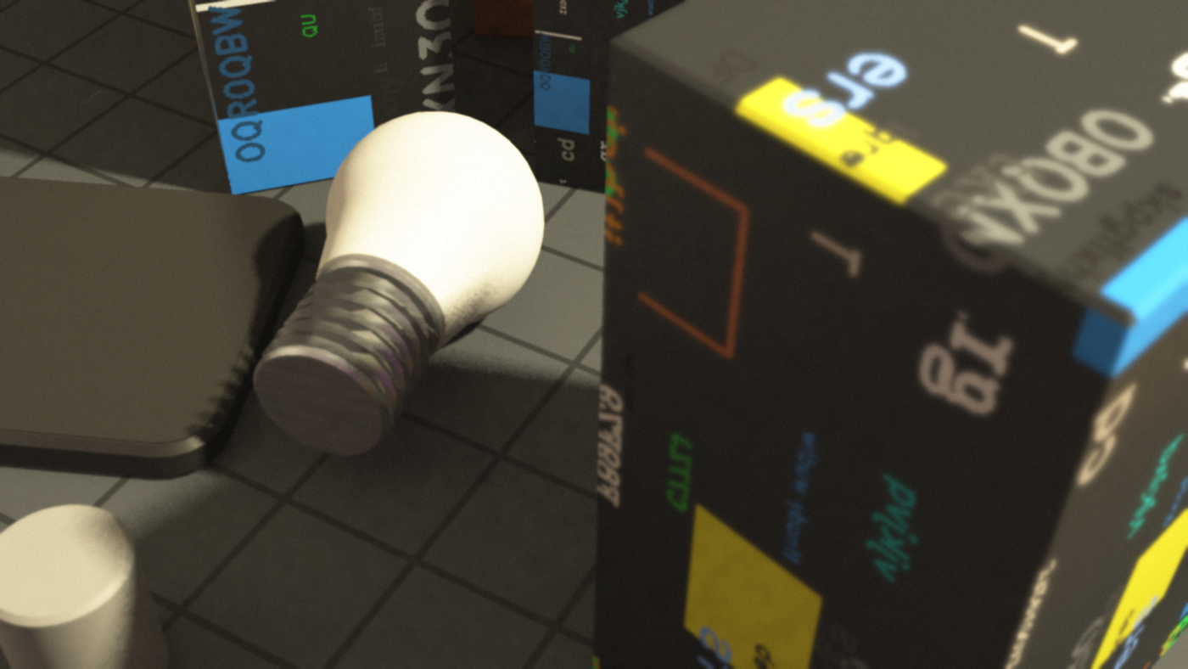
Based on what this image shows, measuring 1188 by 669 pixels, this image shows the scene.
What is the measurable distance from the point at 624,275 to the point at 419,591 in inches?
3.79

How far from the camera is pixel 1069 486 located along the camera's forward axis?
133mm

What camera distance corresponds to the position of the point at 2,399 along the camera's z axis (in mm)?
265

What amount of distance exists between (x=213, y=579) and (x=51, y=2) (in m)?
0.204

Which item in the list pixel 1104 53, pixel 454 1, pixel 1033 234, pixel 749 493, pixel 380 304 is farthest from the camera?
pixel 454 1

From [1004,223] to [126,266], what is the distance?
8.29 inches

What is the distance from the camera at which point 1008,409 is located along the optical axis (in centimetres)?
13.4

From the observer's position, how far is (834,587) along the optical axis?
16.9cm

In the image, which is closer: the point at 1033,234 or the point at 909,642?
the point at 1033,234

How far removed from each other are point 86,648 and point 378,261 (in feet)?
0.271

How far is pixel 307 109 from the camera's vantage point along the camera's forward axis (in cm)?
31.4

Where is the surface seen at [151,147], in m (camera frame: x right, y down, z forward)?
(-0.103, -0.044, 0.337)

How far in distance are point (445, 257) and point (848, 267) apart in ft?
0.429

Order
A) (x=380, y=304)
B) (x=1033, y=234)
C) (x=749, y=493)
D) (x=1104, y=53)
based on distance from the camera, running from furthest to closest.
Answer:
(x=380, y=304), (x=749, y=493), (x=1104, y=53), (x=1033, y=234)

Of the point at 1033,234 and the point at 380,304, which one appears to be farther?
the point at 380,304

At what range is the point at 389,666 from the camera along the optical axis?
0.768 ft

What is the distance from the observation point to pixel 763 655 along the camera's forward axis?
0.189 metres

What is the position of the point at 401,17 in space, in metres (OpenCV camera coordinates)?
(-0.041, -0.067, 0.307)

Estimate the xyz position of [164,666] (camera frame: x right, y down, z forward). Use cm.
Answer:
(-6.8, 5.3, 23.0)

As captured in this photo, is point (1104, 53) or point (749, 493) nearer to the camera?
point (1104, 53)

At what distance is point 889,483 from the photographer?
152 mm

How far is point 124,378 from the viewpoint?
270 mm

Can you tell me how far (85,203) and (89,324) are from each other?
0.039 meters
